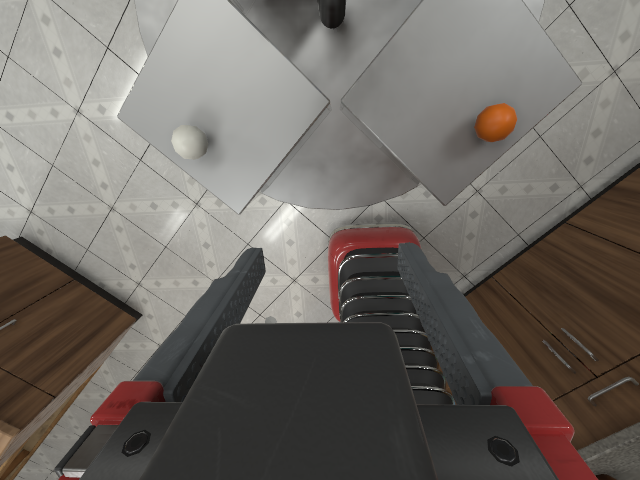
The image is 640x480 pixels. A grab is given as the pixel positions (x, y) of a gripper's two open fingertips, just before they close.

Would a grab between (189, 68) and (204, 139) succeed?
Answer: No

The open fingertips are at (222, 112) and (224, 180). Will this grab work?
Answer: No

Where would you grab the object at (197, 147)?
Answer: [[188, 107], [204, 172]]

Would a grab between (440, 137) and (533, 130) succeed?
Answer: Yes

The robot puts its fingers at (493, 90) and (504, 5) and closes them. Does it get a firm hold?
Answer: No

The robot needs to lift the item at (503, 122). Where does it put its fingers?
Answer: [[481, 157], [494, 85]]

